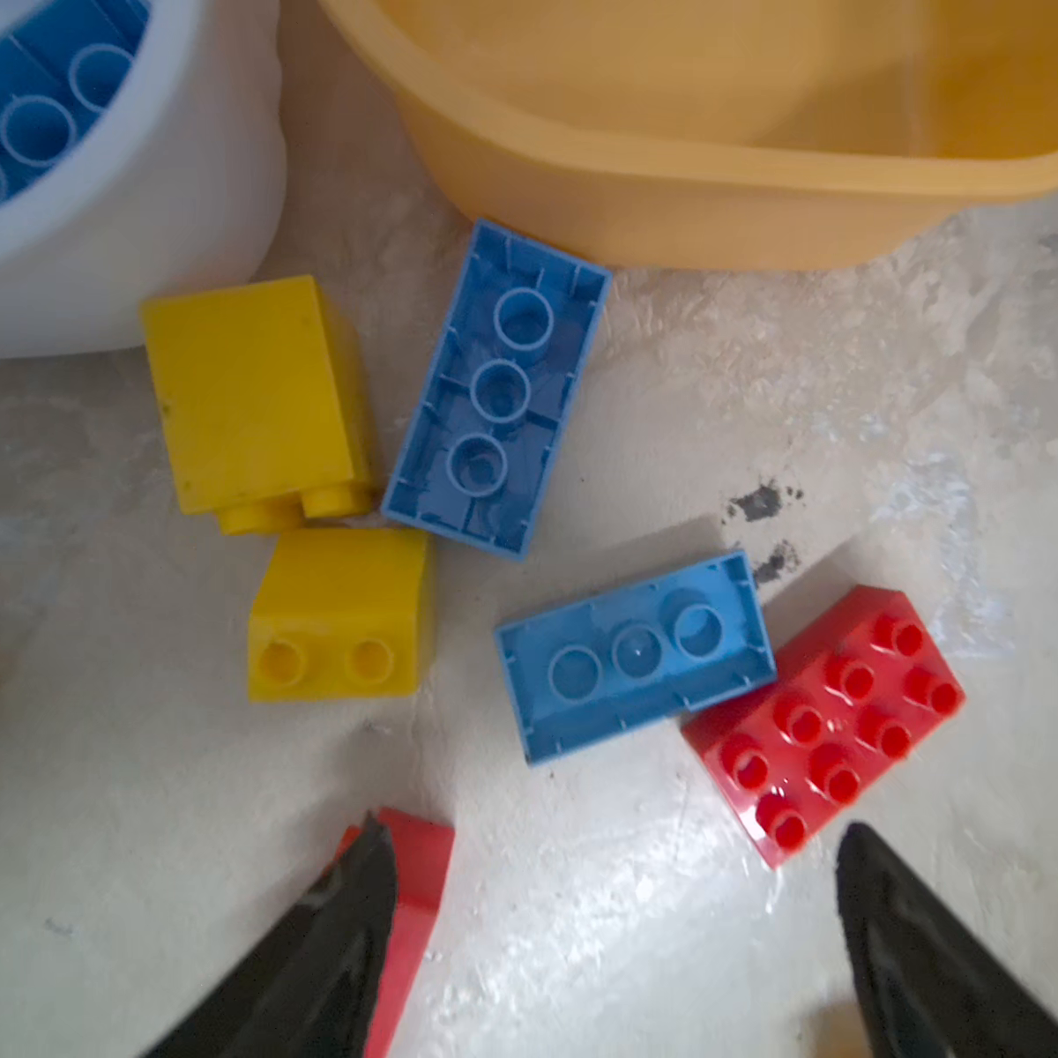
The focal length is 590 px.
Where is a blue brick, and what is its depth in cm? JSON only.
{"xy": [480, 446], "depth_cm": 13.5}
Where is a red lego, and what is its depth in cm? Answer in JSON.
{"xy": [798, 743], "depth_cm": 14.0}
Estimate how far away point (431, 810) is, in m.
0.147
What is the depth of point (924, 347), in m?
0.171
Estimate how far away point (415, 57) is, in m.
0.086
